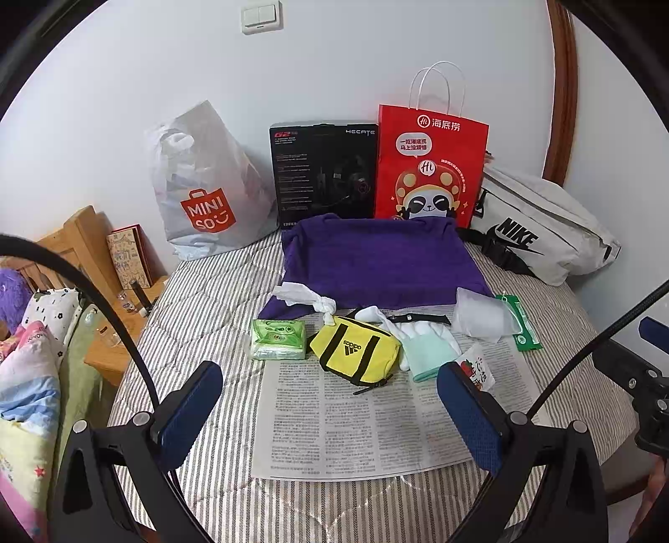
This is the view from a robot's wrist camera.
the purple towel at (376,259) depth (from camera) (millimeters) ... 468
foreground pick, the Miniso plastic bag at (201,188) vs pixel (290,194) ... Miniso plastic bag at (201,188)
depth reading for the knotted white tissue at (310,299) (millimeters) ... 348
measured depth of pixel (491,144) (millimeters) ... 486
